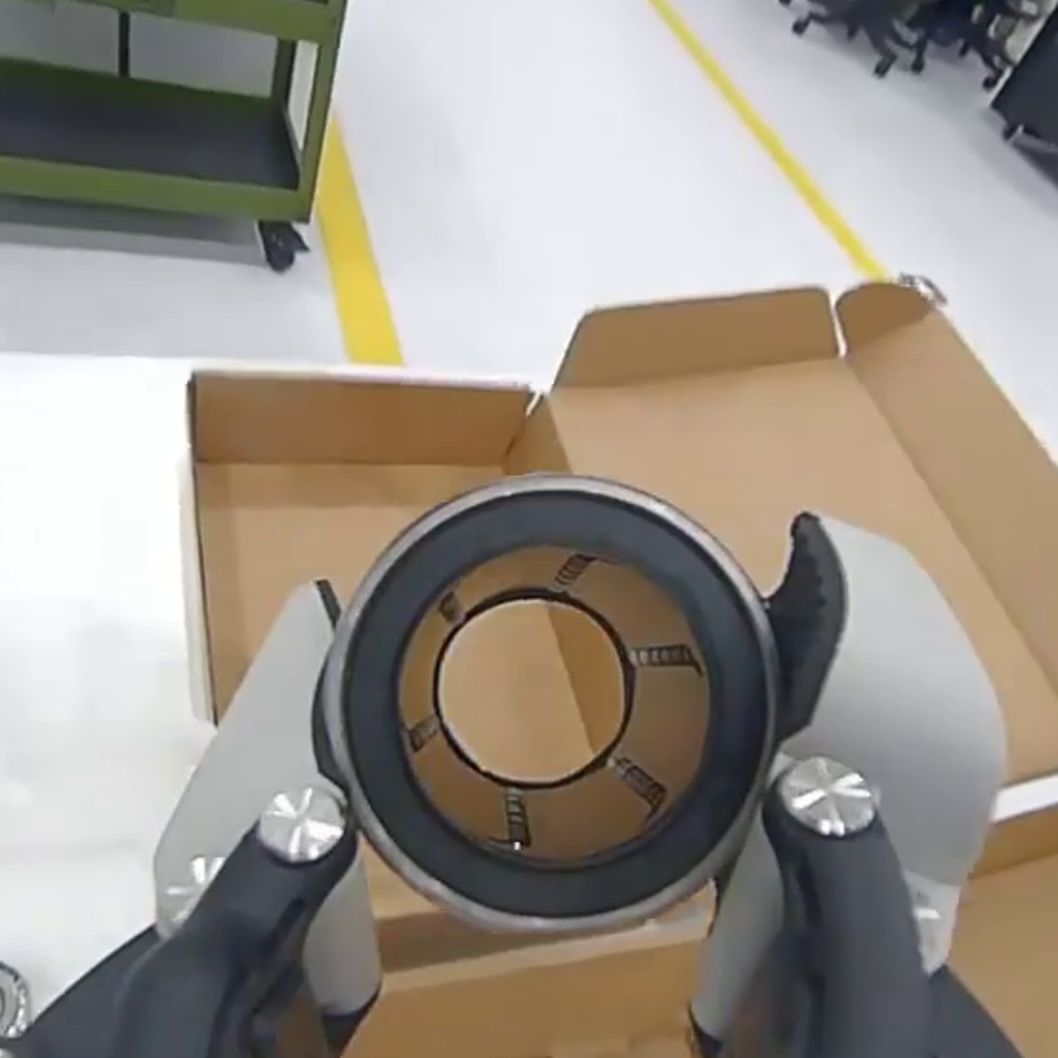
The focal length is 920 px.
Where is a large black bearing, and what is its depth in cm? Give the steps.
Location: (634, 827)
Endpoints: (319, 702), (776, 702)
Size in pixels = 776 − 319 = 457 px
Real size ≈ 4.9 cm
Depth = focal length × real size / size in pixels = 920 × 4.9 / 457 = 9.9 cm
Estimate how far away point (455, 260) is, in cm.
185.3
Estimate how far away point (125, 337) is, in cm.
147.6
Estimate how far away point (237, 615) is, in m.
0.50
